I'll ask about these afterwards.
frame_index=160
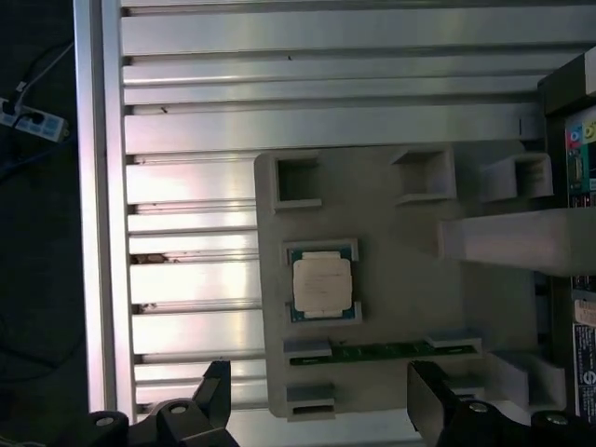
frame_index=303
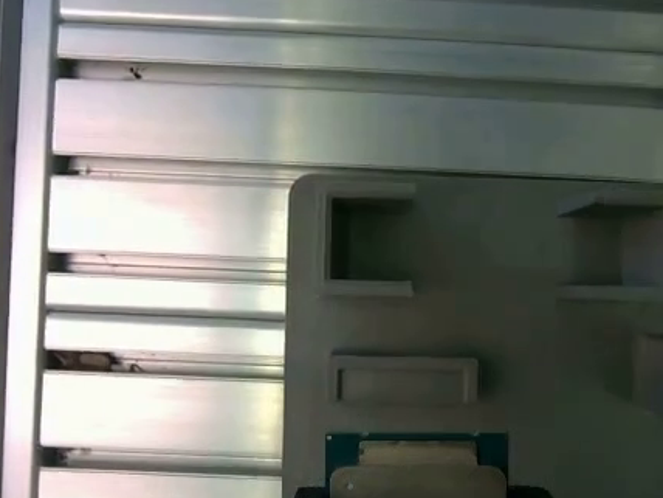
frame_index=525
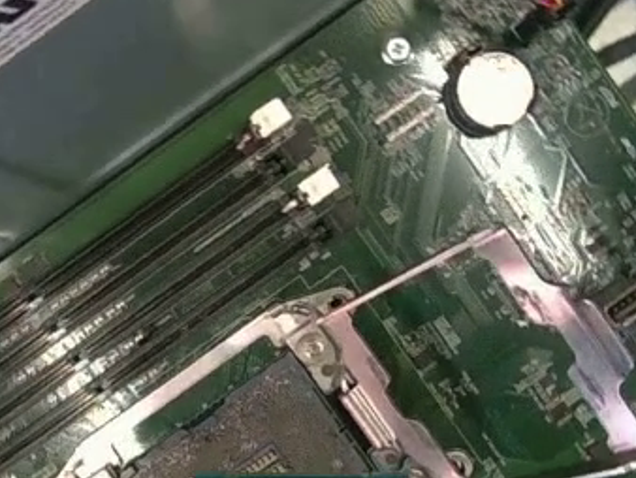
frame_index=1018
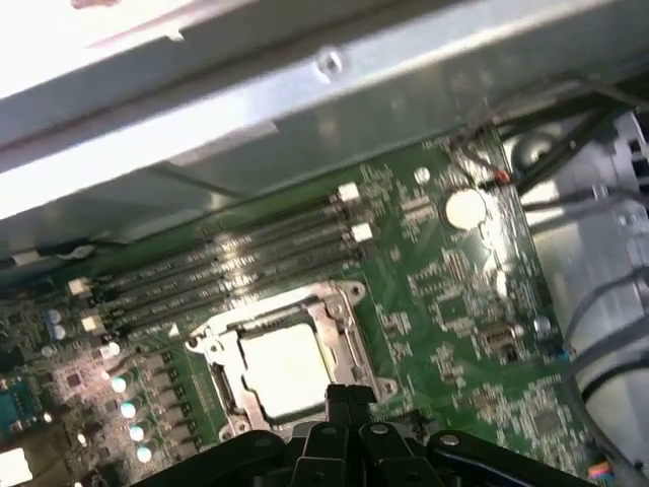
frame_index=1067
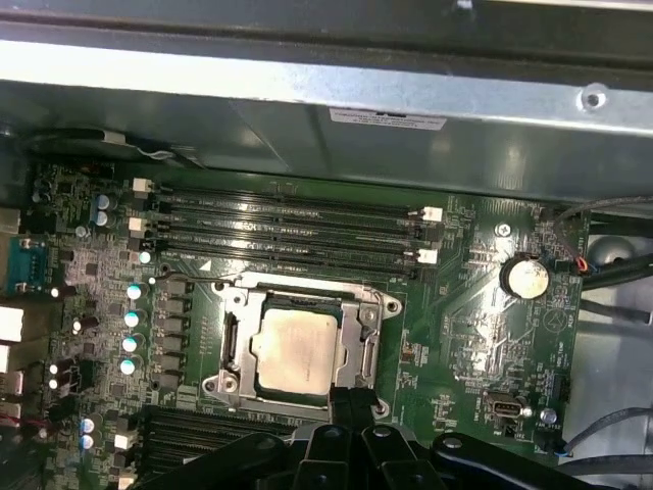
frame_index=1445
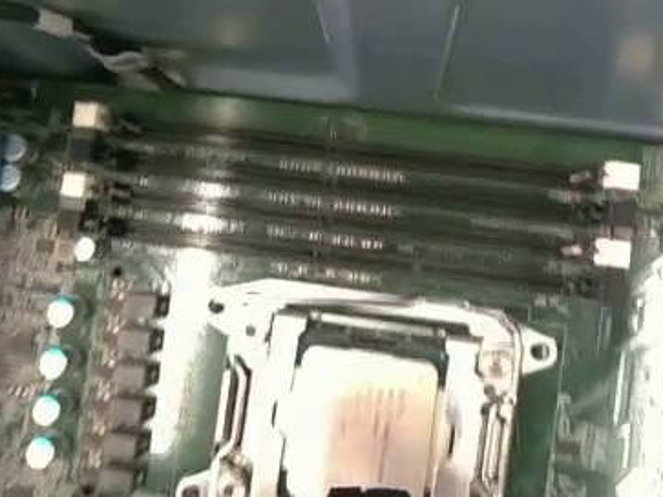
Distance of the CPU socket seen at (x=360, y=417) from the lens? 20.5 centimetres
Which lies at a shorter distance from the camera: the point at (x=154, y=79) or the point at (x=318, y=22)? The point at (x=318, y=22)
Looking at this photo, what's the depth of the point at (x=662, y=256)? 20.8 centimetres
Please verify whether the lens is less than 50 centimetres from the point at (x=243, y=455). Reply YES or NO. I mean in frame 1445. YES
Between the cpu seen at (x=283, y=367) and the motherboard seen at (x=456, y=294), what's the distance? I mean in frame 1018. 10.1 centimetres
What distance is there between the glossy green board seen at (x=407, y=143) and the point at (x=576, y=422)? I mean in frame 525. 9.1 centimetres
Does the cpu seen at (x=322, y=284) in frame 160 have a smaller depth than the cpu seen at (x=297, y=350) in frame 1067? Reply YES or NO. NO
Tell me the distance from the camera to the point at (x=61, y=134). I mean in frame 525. 14.3 centimetres
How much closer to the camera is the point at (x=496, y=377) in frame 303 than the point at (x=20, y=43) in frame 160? 83.3 centimetres
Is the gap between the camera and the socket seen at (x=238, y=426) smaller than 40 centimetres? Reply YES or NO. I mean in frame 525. YES
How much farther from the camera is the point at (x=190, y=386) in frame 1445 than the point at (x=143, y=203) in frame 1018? 6.3 centimetres
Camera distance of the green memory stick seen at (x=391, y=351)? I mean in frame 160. 27.5 centimetres
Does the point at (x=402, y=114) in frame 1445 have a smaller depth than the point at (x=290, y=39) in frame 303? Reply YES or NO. YES
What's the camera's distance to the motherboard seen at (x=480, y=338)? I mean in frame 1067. 21.5 centimetres
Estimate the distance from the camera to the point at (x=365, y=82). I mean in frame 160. 29.4 centimetres
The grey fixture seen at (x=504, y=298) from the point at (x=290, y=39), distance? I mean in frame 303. 13.6 centimetres
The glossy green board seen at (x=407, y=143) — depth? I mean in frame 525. 20.8 centimetres
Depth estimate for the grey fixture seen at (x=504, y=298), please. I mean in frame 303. 23.9 centimetres
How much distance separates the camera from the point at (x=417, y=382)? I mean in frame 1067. 21.8 centimetres
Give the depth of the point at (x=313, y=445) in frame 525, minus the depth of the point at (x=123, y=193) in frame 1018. 7.0 centimetres
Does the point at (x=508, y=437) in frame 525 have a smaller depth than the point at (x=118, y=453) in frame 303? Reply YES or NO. YES
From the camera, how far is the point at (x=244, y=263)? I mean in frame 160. 29.0 centimetres
